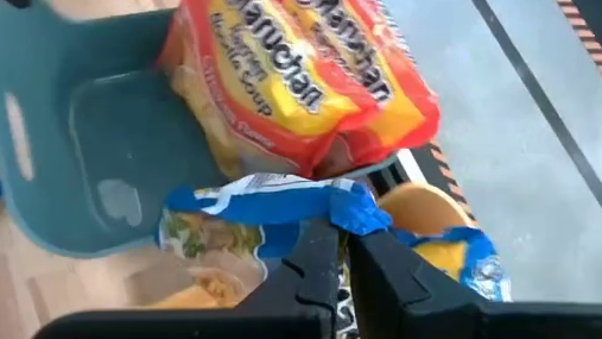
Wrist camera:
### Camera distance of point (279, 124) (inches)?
8.2 inches

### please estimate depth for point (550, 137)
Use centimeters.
150.2 centimeters

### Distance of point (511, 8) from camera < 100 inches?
yep

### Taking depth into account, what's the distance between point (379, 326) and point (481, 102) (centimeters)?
157.6 centimeters

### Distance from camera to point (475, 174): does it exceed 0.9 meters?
yep

